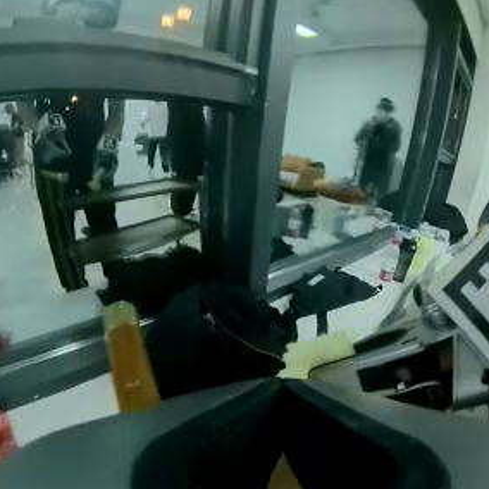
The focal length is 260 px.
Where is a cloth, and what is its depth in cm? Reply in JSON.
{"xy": [312, 355], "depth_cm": 21.8}
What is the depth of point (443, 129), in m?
1.597
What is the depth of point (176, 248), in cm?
82.6
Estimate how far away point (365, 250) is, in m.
1.438
